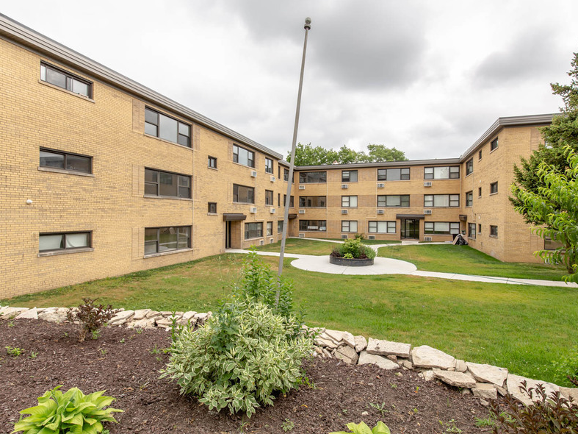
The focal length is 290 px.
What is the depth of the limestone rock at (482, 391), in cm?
347.2
